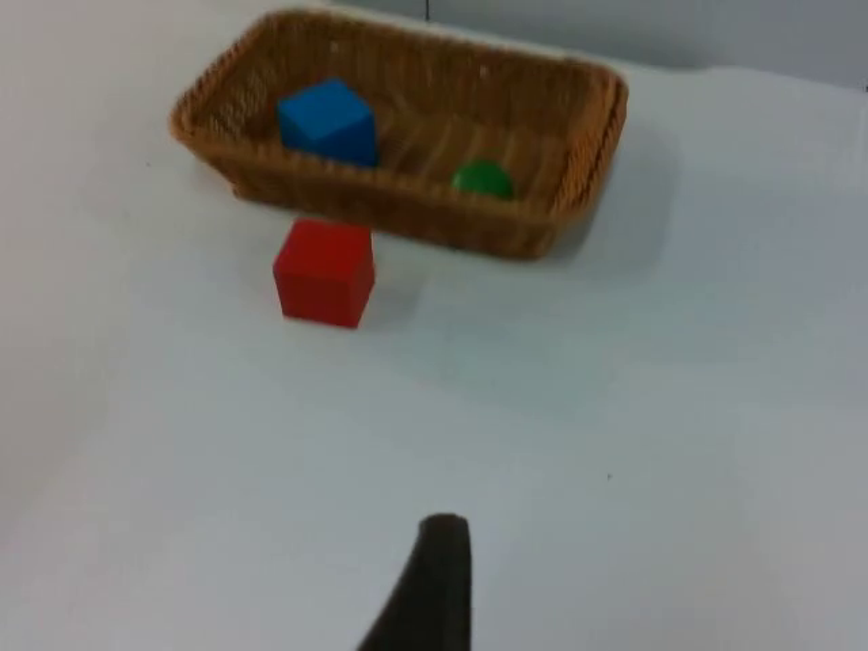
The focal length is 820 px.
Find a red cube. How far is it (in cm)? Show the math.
Position in the image: (323, 271)
Endpoints: (316, 322), (331, 223)
Size in pixels = sqrt((331 - 316)**2 + (322 - 223)**2) = 100 px
Actual size ~ 6.3 cm
Depth = focal length * actual size / size in pixels = 820 * 6.3 / 100 = 51.7 cm
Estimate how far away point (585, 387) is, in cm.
50.4
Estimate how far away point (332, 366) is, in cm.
51.2
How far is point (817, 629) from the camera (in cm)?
41.1
